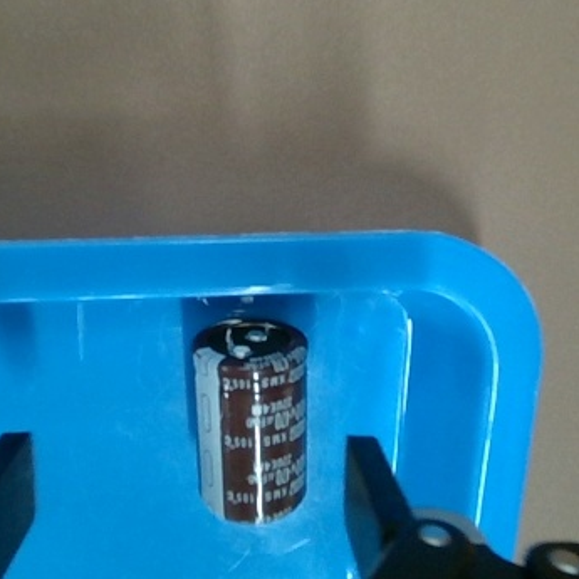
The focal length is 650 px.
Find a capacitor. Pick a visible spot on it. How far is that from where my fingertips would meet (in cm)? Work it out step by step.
Where the fingertips would meet: at (187, 484), depth ≈ 16.4 cm
Capacitor: at (257, 417), depth ≈ 16.0 cm
Forward = object depth - fingertip depth = 16.0 - 16.4 = -0.4 cm
Right of the fingertips ≈ 1.7 cm
Down from the fingertips ≈ -1.8 cm
Distance = √(forward² + right² + down²) = √((-0.4)² + 1.7² + (-1.8)²) = 2.5 cm
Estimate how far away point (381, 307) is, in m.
0.18
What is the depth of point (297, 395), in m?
0.16
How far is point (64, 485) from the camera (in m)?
0.19
